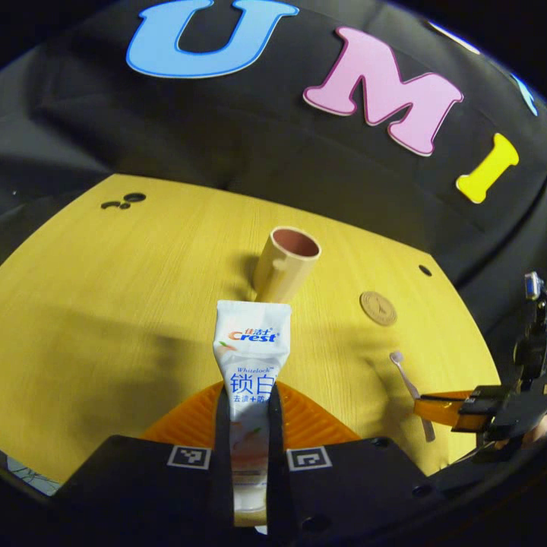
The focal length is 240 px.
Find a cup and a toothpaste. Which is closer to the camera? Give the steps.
Cup: pixel (286, 240), depth ≈ 35.3 cm
Toothpaste: pixel (251, 335), depth ≈ 14.3 cm
Depths: 14.3 < 35.3
Answer: toothpaste
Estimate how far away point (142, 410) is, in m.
0.20
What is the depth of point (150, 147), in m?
0.47
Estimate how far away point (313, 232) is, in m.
0.56
